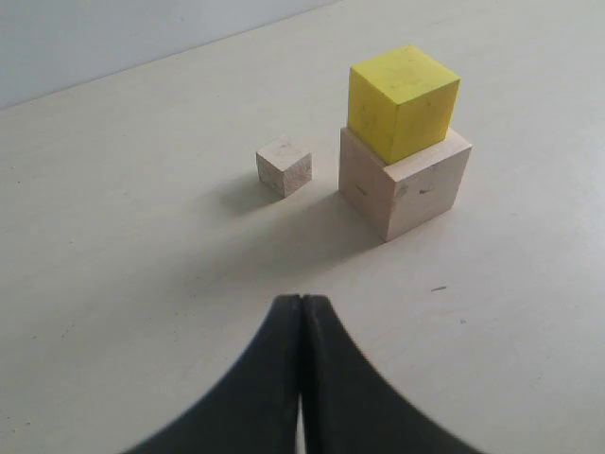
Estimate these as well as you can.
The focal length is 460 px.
Determine the distance from pixel (333, 315) to pixel (509, 120). (Unit: mm) 499 millimetres
What's the depth of pixel (279, 218) in this frame? (Unit: mm) 450 millimetres
how far apart pixel (279, 218) and pixel (434, 175)
(Unit: mm) 151 millimetres
How far is pixel (509, 120) beyond pixel (308, 357) as seen from the camera? (Unit: mm) 435 millimetres
Give me the range from the camera to pixel (428, 282). (Unit: mm) 397 millimetres
Compute the depth of pixel (333, 315) in camera coordinates. (Unit: mm) 102 millimetres
For pixel (302, 181) and pixel (434, 175), which is farther from the camera? Pixel (302, 181)
Find the distance between pixel (308, 357) and pixel (428, 282). (Unit: mm) 323 millimetres
